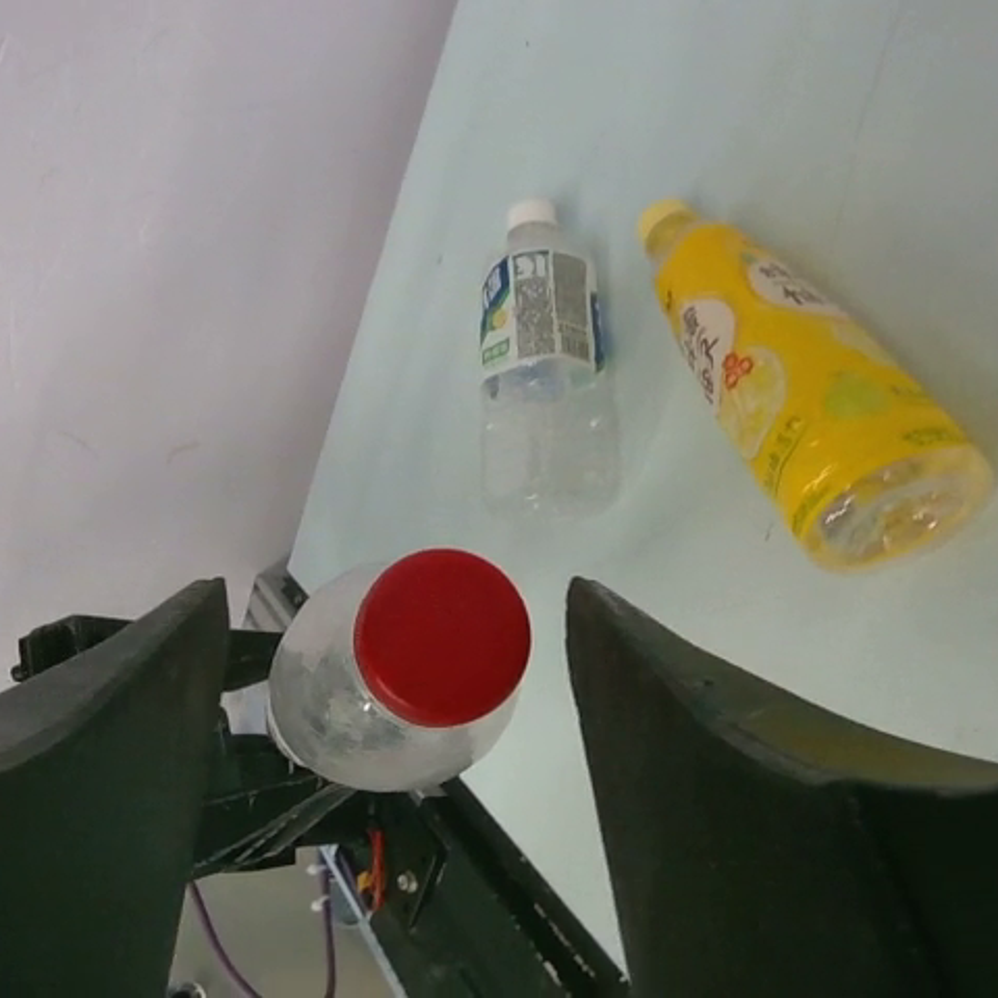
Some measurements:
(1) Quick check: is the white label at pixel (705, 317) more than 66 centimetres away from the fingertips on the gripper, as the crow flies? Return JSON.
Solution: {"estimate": false}
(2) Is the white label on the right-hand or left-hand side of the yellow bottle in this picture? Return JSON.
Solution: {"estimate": "left"}
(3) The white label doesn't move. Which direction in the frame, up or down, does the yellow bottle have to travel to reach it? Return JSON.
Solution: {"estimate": "up"}
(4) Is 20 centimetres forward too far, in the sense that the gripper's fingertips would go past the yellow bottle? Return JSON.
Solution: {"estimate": true}
